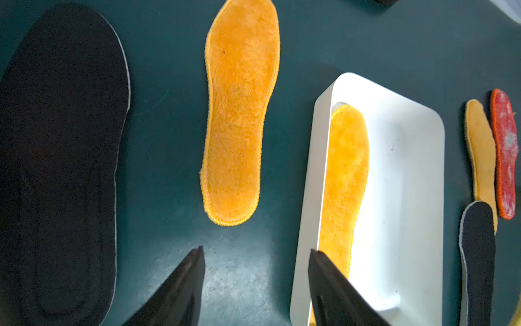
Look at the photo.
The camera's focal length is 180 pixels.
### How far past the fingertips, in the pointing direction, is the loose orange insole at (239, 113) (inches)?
4.7

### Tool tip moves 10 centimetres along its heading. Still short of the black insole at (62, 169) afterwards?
no

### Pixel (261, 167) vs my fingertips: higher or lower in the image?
higher

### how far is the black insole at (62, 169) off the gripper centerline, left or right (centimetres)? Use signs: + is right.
-14.7

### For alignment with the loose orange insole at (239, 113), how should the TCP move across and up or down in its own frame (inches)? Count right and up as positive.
-0.7, 1.7

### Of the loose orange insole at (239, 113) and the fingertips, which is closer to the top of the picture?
the loose orange insole at (239, 113)

